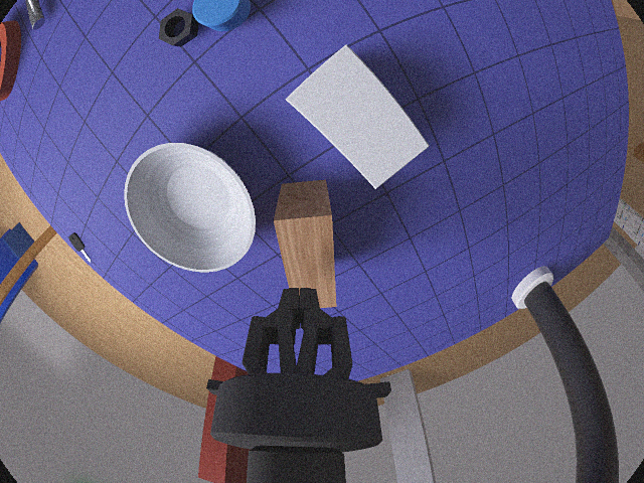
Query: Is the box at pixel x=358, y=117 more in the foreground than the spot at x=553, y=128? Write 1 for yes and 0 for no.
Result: 1
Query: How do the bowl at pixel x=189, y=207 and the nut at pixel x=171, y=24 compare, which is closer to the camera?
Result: The nut.
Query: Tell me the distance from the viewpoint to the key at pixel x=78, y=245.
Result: Around 20.8 cm.
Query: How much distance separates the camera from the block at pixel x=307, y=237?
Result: Around 15.6 cm.
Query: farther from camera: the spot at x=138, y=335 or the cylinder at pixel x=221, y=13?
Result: The spot at x=138, y=335.
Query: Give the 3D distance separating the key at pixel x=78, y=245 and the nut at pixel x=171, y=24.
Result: Around 29.4 cm.
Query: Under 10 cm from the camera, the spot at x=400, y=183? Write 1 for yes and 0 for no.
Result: 0
